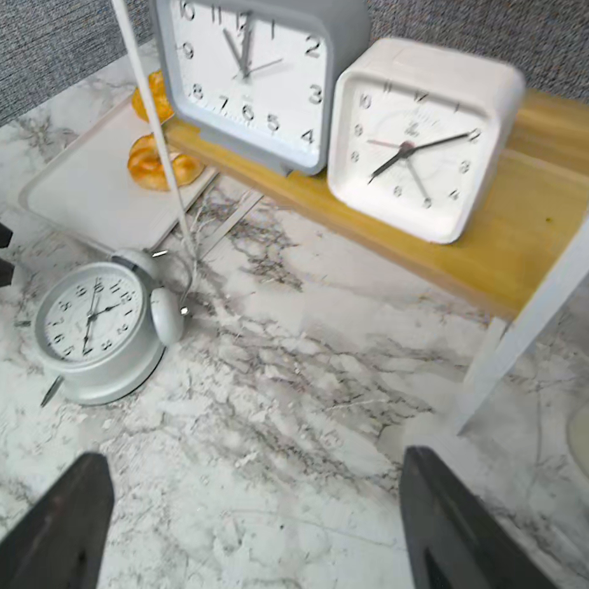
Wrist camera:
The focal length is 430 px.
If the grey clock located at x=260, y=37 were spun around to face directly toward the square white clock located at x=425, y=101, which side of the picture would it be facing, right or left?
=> Right.
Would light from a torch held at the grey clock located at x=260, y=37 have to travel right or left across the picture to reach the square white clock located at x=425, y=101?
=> Right.
